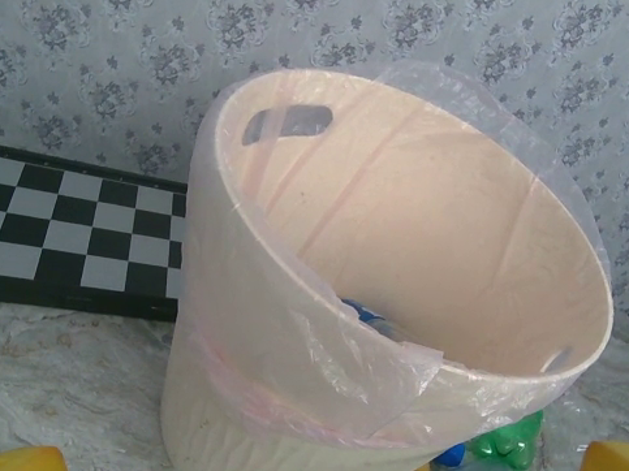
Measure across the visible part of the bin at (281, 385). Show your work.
Actual size ~ 24.3 cm
Edges: (248, 80), (441, 450)
Apparent size = sqrt((441 - 248)**2 + (450 - 80)**2) = 417 px
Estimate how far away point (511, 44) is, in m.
0.563
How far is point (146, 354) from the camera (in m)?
0.504
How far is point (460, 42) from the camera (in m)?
0.557
